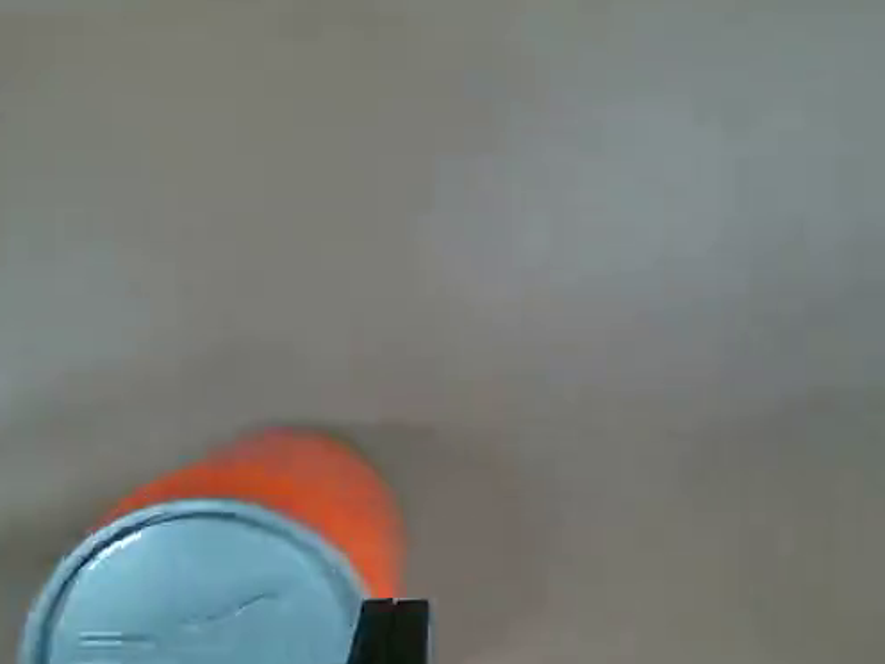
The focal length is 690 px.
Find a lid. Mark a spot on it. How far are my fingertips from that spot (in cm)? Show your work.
Where the fingertips would meet: pixel (399, 629), depth ≈ 15.6 cm
Lid: pixel (191, 598), depth ≈ 31.5 cm
Ahead = object depth - fingertip depth = 31.5 - 15.6 = 15.9 cm
Right of the fingertips ≈ -10.4 cm
Down from the fingertips ≈ 4.2 cm
Total distance = √(ahead² + right² + down²) = √(15.9² + (-10.4)² + 4.2²) = 19.5 cm
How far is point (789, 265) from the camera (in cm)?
52.8
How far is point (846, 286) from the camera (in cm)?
53.1
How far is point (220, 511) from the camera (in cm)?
31.7
